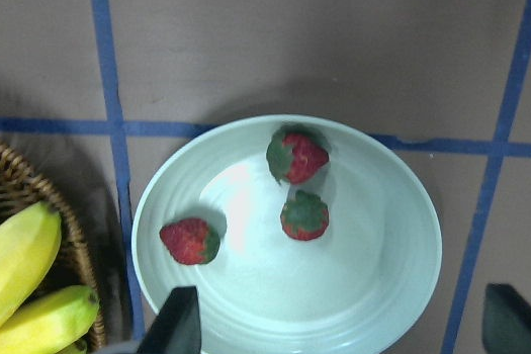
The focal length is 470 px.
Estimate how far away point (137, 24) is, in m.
0.270
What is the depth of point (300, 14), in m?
0.265
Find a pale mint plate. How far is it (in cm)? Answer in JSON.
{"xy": [292, 308], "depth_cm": 34.1}
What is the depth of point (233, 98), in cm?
28.6
